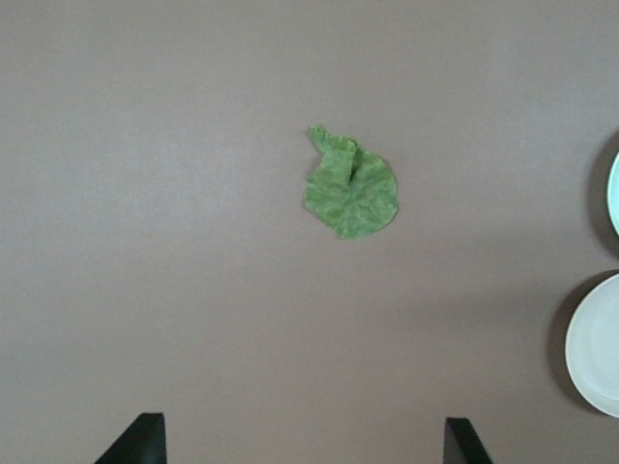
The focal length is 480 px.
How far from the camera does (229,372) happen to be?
2.029 ft

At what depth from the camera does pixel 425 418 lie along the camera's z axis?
60.6cm

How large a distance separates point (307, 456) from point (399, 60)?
0.521m

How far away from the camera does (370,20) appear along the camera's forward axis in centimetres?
58.1

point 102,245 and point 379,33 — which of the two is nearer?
point 379,33

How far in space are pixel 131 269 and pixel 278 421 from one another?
0.276 m

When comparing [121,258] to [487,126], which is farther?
[121,258]

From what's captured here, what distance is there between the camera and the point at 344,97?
1.929 feet

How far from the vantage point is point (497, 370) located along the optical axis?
59.6 cm

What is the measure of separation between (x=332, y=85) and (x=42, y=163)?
376 millimetres

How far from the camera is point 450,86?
0.579m

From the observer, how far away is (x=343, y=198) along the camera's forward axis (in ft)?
1.932

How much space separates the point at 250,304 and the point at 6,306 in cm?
32.0

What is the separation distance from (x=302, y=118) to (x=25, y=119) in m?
0.346

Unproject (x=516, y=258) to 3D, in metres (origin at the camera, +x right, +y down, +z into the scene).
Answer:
(0.263, 0.034, 0.586)

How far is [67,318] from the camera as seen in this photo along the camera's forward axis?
628 mm

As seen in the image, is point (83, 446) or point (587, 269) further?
point (83, 446)

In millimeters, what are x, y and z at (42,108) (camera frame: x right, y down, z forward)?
(-331, -152, 613)

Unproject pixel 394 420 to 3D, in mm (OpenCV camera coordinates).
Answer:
(113, 250, 608)

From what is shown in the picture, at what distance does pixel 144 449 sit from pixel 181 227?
0.494m

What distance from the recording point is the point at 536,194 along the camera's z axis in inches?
22.82
